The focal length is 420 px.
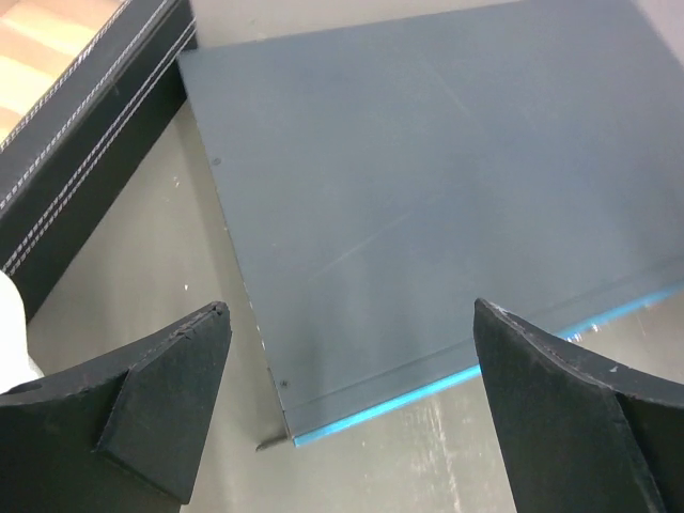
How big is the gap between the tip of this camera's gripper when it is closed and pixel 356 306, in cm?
11.5

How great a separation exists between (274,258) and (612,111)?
31.2 cm

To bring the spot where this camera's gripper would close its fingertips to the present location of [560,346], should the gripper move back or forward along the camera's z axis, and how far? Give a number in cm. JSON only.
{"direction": "back", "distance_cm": 5.0}

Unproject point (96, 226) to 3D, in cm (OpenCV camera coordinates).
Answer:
(-18.1, -2.2, 29.8)

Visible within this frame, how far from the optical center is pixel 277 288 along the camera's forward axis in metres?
0.261

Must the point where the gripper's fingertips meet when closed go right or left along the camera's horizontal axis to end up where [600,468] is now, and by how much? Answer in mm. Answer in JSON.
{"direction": "right", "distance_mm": 44}

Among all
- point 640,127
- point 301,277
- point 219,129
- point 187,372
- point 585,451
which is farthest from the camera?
point 640,127

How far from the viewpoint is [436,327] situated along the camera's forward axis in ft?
0.871

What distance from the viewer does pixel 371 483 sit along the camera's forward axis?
10.50 inches

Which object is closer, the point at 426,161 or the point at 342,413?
the point at 342,413

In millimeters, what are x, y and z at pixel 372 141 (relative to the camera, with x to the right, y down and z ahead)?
(18, -85, 308)

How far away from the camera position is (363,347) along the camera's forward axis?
0.836 ft

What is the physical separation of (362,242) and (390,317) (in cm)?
5.4

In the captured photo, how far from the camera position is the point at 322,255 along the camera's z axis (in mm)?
272

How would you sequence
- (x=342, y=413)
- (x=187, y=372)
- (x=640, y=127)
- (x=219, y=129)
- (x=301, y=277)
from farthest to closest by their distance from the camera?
(x=640, y=127), (x=219, y=129), (x=301, y=277), (x=342, y=413), (x=187, y=372)

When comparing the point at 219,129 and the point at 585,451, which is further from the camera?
the point at 219,129

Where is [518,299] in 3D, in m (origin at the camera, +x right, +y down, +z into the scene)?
(0.115, 0.029, 0.280)

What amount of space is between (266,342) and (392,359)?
0.252ft

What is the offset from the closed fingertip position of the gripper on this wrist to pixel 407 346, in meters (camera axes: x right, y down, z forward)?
(0.036, 0.036, 0.110)

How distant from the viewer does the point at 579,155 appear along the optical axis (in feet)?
1.083

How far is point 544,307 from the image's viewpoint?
11.05 inches

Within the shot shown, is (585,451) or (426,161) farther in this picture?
(426,161)

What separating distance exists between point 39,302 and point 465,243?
0.287m

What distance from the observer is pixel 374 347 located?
25.6cm

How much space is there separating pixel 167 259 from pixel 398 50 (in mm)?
247

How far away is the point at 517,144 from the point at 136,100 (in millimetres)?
282

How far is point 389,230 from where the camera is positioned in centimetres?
28.5
